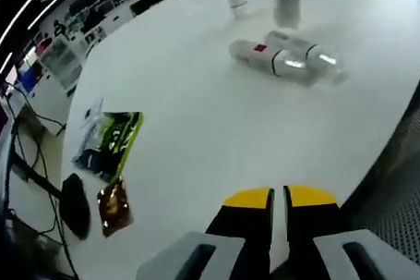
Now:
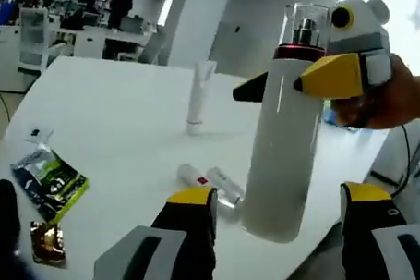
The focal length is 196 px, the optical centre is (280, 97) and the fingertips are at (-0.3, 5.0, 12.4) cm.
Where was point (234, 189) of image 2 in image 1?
[299, 45]
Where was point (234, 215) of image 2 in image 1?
[308, 75]
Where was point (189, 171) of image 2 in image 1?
[243, 45]
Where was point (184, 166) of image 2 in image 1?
[236, 43]
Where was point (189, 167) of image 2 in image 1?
[242, 42]
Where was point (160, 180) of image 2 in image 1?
[214, 69]
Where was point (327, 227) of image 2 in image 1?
[417, 78]
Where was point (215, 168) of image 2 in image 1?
[273, 32]
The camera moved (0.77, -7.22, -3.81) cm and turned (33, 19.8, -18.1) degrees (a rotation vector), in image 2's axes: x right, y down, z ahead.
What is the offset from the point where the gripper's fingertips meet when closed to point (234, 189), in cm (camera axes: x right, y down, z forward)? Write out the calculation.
Same point in image 1: (299, 45)
Lens distortion: too large to triangulate
Estimated depth ≈ 27.5 cm
Right of the camera ≈ -7.0 cm
Down from the camera ≈ 14.3 cm
Offset = (right, down, depth) − fingertips = (-7.0, 14.3, 27.5) − (-0.3, 5.0, 12.4) = (-6.7, 9.3, 15.1) cm
Between the fingers? no
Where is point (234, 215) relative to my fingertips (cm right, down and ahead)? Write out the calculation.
Same point in image 1: (308, 75)
Lens distortion: too large to triangulate
Estimated depth ≈ 25.3 cm
Right of the camera ≈ -6.9 cm
Down from the camera ≈ 17.9 cm
Offset = (right, down, depth) − fingertips = (-6.9, 17.9, 25.3) − (-0.3, 5.0, 12.4) = (-6.6, 12.9, 12.9) cm
Between the fingers? no
